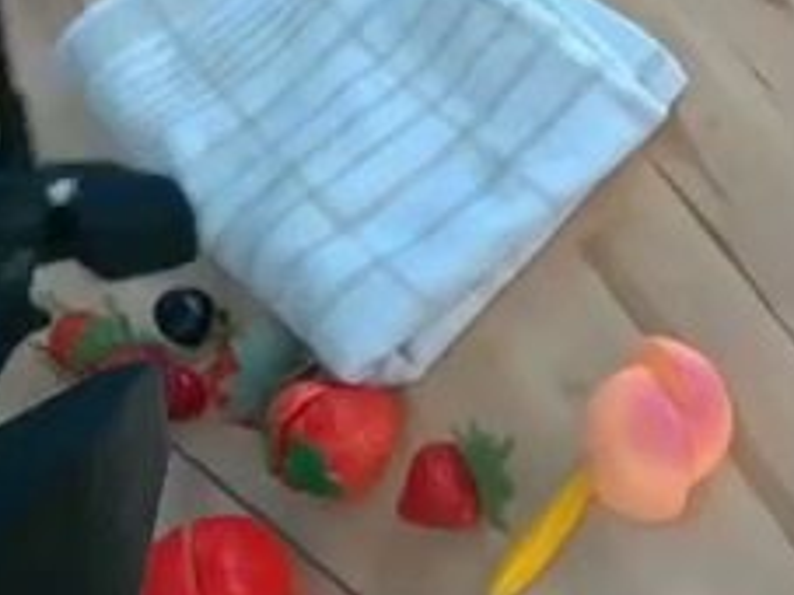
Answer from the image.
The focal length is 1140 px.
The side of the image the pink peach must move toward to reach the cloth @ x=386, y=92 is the left.
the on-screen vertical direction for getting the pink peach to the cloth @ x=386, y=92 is up
